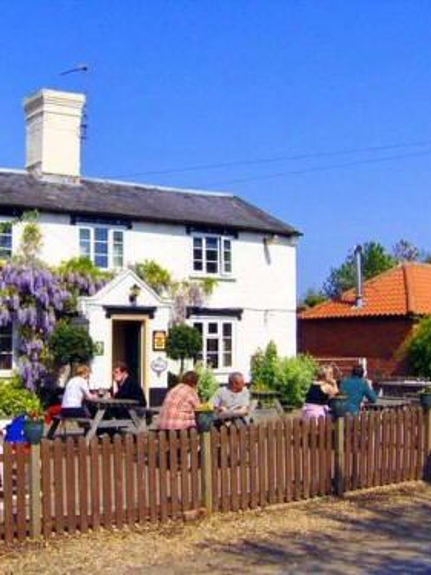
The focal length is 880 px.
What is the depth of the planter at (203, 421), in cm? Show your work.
Edges: (204, 410), (204, 432)
Actual size ≈ 23.1 cm
Apparent size = 432 - 410 = 22 px
Distance = focal length · actual size / apparent size = 880 · 23.1 / 22 = 924.0 cm
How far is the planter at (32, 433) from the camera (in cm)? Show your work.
Edges: (34, 419), (34, 444)
Actual size ≈ 24.7 cm
Apparent size = 444 - 419 = 25 px
Distance = focal length · actual size / apparent size = 880 · 24.7 / 25 = 869.4 cm
